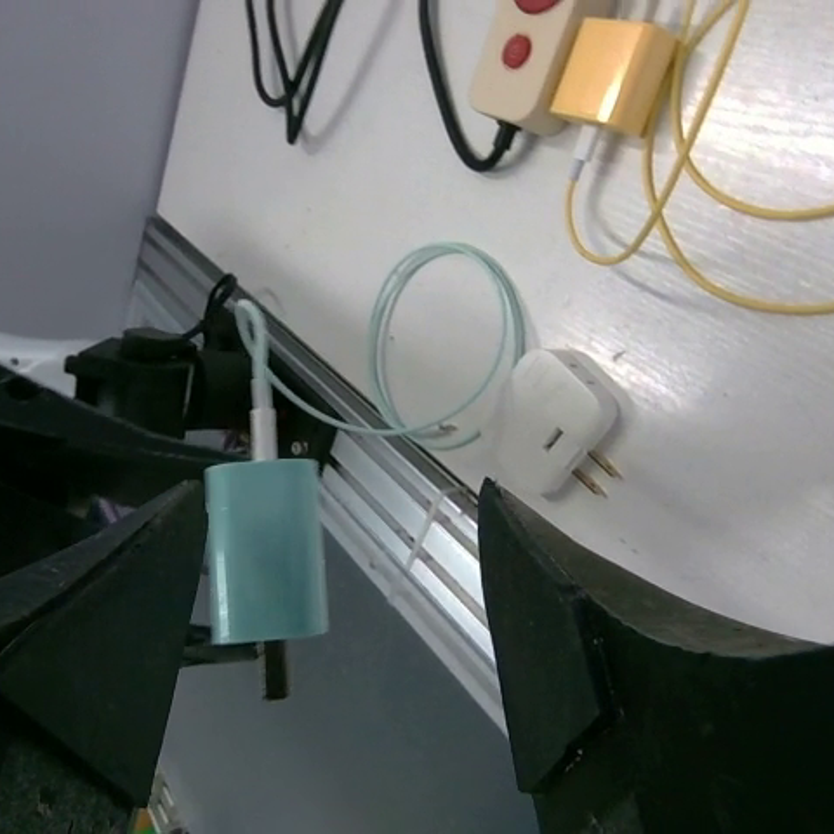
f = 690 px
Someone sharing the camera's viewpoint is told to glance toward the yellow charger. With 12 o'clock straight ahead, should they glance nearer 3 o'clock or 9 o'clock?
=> 3 o'clock
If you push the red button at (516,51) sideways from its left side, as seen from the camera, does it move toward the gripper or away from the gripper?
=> away from the gripper
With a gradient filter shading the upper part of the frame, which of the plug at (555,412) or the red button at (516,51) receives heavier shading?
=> the red button
